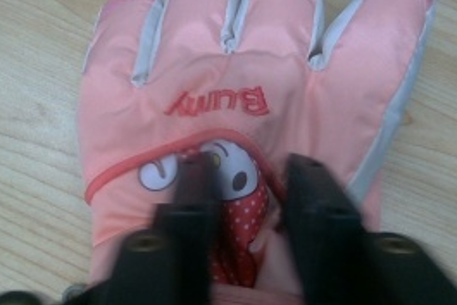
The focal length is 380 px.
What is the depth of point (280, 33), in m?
0.115
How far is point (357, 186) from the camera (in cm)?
10.8
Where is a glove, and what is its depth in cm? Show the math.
Pixel: (221, 76)
Edge pixels: (78, 113), (395, 129)
Span in the image = √((395 − 78)² + (129 − 113)²) = 317 px
Real span ≈ 9.4 cm
Distance = focal length × real span / span in the image = 380 × 9.4 / 317 = 11.3 cm
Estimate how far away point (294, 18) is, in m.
0.118
